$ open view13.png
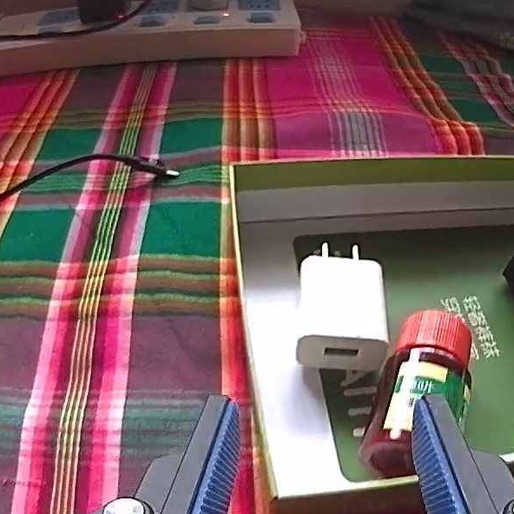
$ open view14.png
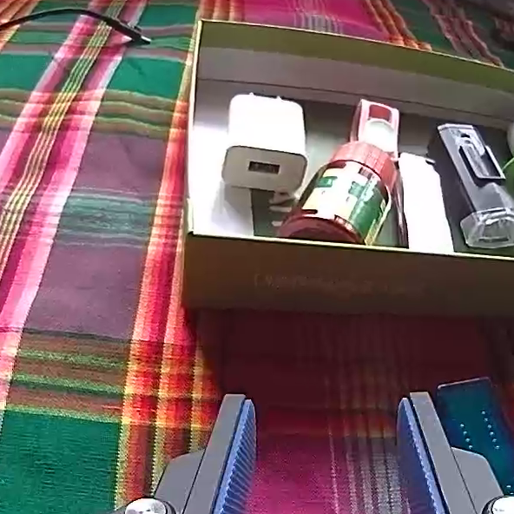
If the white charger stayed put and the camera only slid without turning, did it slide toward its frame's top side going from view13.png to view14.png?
no
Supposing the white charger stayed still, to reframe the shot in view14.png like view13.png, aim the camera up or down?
up
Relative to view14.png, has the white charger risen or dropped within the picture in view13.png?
dropped
